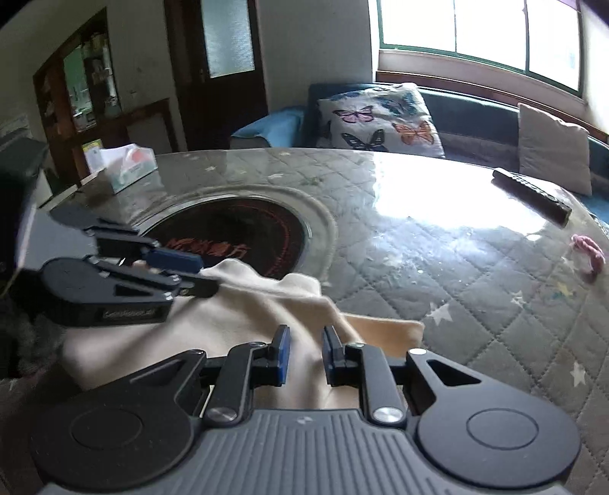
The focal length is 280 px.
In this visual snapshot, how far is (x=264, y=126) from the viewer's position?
1.264 meters

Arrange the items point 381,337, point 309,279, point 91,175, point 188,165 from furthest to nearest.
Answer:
point 91,175
point 188,165
point 309,279
point 381,337

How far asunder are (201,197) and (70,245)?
27.6 centimetres

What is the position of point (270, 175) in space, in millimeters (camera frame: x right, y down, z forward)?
(-56, -142, 435)

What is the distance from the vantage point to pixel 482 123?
130.1 centimetres

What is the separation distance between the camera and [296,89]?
1.683 metres

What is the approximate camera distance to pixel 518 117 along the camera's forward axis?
46.13 inches

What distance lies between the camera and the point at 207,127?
2.251 metres

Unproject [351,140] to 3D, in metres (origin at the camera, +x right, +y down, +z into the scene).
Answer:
(0.231, -0.615, 1.298)

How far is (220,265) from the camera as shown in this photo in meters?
0.249

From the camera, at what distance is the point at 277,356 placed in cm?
9.6

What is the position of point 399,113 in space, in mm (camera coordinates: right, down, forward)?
(503, -800, 1285)

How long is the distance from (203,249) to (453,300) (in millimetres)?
257

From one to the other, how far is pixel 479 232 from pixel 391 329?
0.684ft

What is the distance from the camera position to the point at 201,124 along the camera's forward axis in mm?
2242

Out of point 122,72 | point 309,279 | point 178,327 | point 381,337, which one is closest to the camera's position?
point 381,337

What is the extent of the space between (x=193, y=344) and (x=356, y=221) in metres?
0.218

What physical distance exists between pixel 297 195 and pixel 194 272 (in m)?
0.195

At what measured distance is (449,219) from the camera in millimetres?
304

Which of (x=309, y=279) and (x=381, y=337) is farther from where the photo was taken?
(x=309, y=279)

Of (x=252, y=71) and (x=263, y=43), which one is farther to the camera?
(x=252, y=71)

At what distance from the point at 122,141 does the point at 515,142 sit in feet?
10.929

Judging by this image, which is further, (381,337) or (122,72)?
(122,72)
